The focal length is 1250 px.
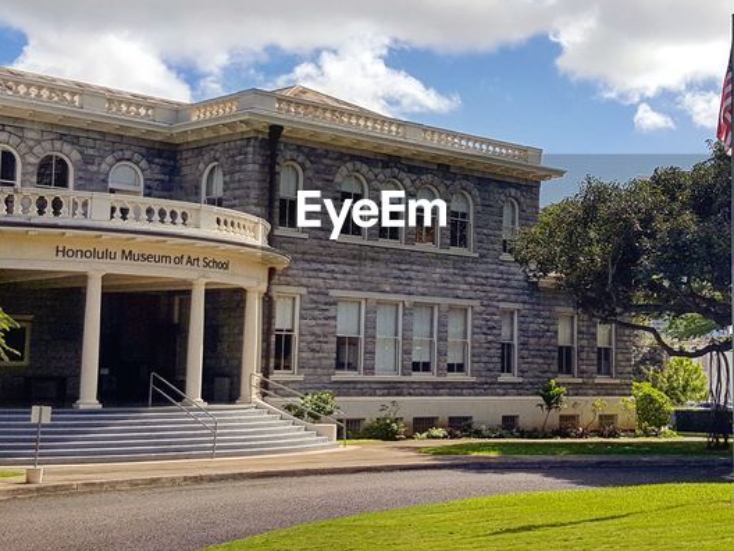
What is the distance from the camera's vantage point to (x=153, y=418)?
28.2m

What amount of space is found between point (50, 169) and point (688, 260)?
17021 mm

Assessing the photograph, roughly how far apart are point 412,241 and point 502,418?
6351 mm

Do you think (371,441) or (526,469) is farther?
(371,441)

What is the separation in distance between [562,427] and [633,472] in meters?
15.8

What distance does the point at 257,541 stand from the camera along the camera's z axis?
1383 centimetres

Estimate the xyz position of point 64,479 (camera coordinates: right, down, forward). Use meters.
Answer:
(-4.93, 3.35, 21.65)

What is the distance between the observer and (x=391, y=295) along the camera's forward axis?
36891 mm

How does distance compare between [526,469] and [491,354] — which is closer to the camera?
[526,469]

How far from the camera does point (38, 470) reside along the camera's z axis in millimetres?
21275

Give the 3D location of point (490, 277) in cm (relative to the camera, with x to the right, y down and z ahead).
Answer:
(391, 7, 3939)

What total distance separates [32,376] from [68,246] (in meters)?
6.44

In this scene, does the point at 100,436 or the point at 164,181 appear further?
the point at 164,181

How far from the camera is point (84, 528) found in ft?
52.7

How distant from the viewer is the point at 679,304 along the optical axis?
3122cm

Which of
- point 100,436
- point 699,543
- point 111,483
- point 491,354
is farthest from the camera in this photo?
point 491,354

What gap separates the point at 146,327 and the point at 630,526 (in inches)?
905

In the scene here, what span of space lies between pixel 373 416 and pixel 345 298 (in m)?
3.45

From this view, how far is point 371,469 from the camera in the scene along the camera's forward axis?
2488cm

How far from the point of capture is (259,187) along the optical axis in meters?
34.3

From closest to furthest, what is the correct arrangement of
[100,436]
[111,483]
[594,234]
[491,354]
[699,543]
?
[699,543], [111,483], [100,436], [594,234], [491,354]

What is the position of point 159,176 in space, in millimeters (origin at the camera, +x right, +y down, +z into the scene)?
(-5785, -2827, 36044)

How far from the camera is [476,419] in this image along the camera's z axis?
1513 inches
